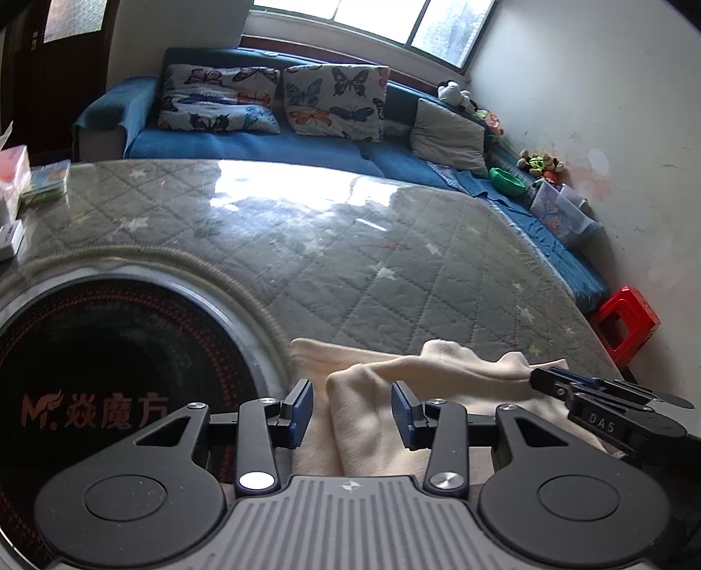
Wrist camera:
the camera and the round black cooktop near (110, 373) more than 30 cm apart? No.
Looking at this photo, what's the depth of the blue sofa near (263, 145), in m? Approx. 1.248 m.
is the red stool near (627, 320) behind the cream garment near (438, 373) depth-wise Yes.
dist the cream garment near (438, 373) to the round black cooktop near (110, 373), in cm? Approx. 22.1 cm.
